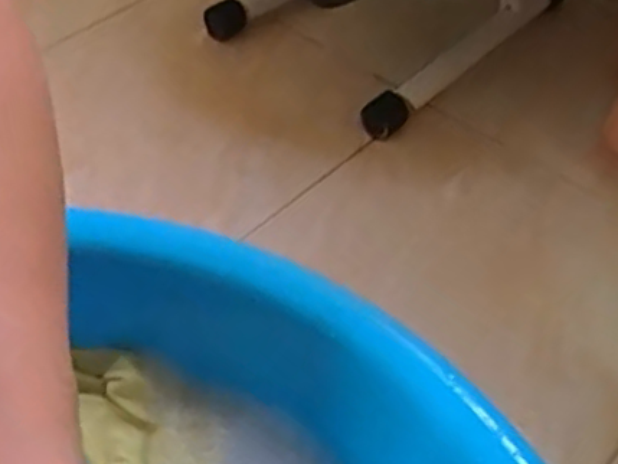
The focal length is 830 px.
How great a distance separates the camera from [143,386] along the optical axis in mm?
407

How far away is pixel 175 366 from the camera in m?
0.41

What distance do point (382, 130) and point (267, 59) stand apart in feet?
0.50

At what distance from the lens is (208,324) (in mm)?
393

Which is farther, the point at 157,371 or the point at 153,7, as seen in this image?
the point at 153,7

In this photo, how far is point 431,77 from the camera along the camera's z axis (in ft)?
2.56

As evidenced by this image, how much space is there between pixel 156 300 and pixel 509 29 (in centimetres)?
52.5

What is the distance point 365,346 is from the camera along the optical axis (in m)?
0.36

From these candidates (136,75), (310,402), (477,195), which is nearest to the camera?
(310,402)

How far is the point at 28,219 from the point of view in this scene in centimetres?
26.8

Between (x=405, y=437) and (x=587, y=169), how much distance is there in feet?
1.35

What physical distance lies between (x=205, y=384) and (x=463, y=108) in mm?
428

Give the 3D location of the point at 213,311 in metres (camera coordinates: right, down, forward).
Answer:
(-0.044, 0.038, 0.390)

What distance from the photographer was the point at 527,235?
634 mm

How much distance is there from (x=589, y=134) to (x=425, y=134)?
0.14 m

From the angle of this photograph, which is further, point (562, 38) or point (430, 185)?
point (562, 38)

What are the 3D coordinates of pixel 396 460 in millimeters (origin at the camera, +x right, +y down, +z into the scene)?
(39, 101, 361)

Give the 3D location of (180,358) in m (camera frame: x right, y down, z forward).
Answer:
(-0.062, 0.062, 0.404)

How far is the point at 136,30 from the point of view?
0.81m

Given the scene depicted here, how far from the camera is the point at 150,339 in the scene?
40.6 cm

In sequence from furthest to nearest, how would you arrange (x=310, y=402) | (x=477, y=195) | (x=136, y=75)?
(x=136, y=75) → (x=477, y=195) → (x=310, y=402)

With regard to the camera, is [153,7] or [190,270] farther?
[153,7]

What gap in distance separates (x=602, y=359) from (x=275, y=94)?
366 millimetres
